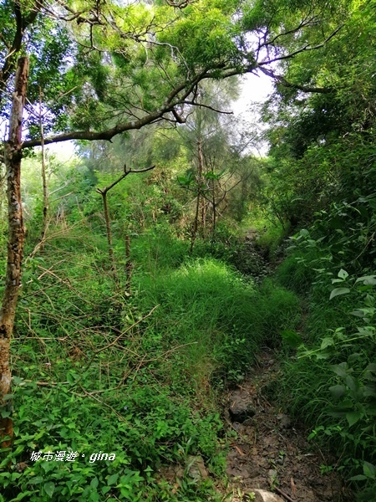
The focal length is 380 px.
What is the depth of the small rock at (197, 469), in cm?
225.0
